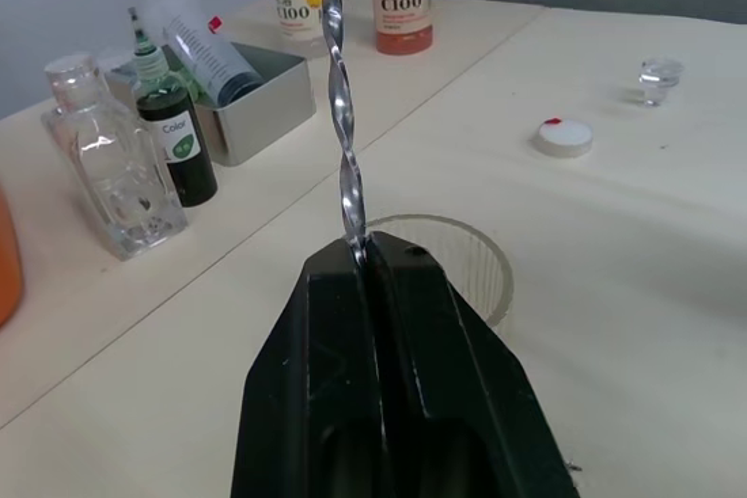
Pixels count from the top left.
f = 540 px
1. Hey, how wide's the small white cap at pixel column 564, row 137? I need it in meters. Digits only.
0.037
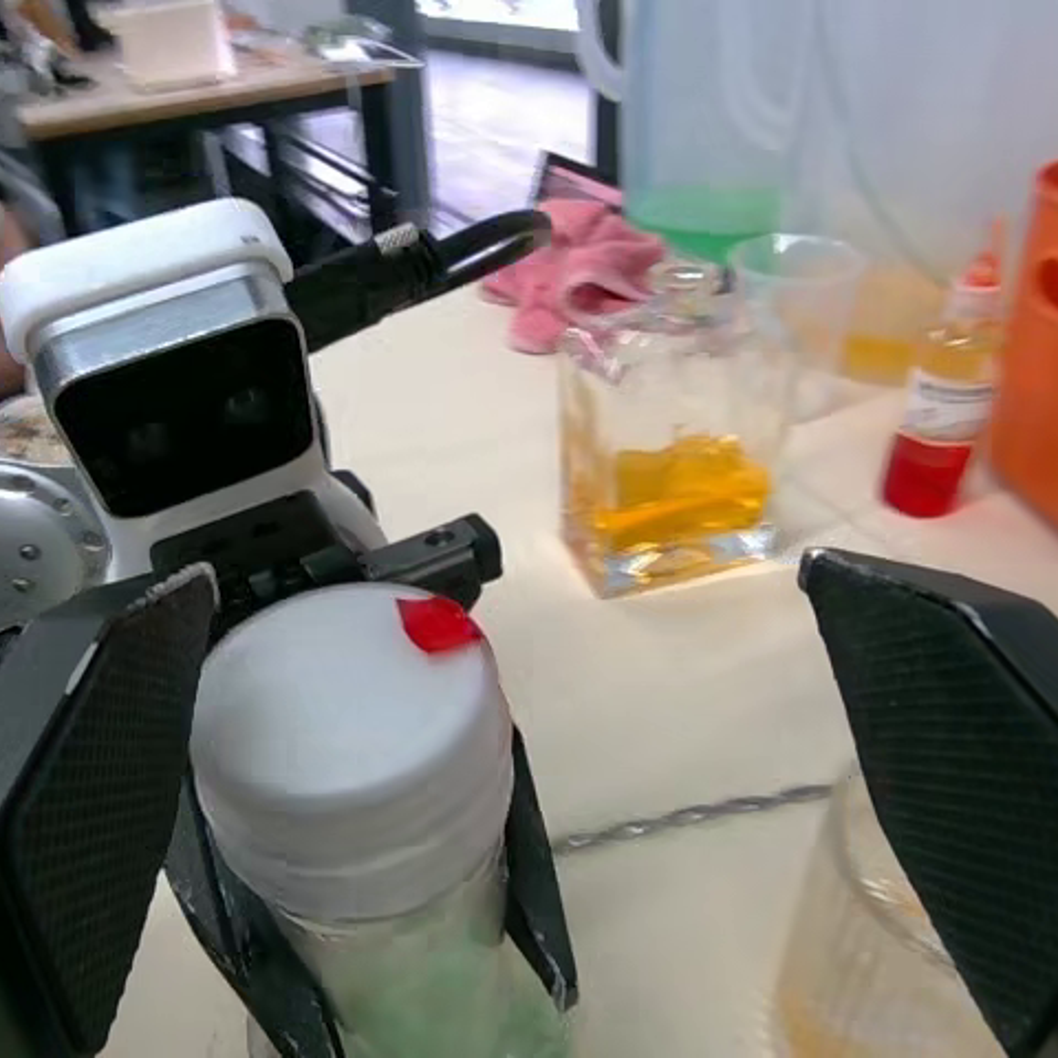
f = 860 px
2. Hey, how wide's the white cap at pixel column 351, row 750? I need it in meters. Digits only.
0.038
